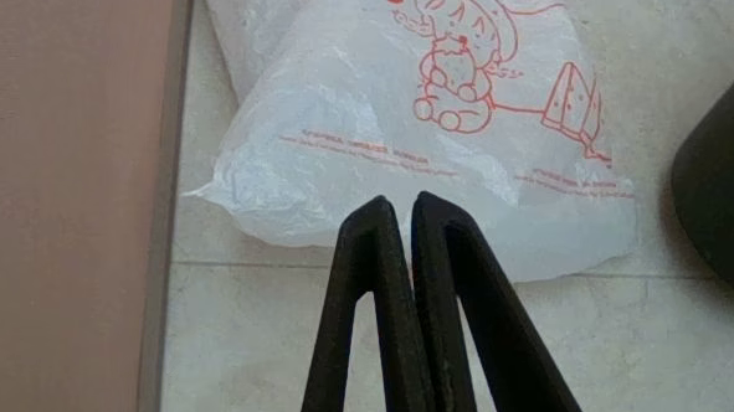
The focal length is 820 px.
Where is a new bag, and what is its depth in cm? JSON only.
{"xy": [414, 73], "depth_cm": 61.8}
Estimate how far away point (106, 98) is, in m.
0.505
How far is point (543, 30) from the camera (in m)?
0.691
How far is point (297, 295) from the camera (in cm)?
69.9
